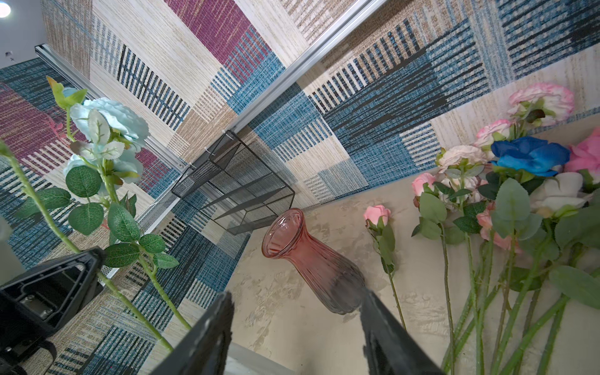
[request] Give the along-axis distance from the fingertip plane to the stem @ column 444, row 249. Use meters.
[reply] That'd be 0.216 meters.
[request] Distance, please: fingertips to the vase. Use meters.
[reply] 0.327 meters, roughly.
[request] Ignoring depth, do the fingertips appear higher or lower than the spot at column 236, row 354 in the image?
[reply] The fingertips are higher in the image.
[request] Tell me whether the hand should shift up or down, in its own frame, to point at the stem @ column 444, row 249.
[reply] You'd move down.
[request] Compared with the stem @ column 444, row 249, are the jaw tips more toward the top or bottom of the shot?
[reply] The jaw tips are closer to the bottom edge than the stem @ column 444, row 249.
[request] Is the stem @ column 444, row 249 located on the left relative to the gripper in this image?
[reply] No.
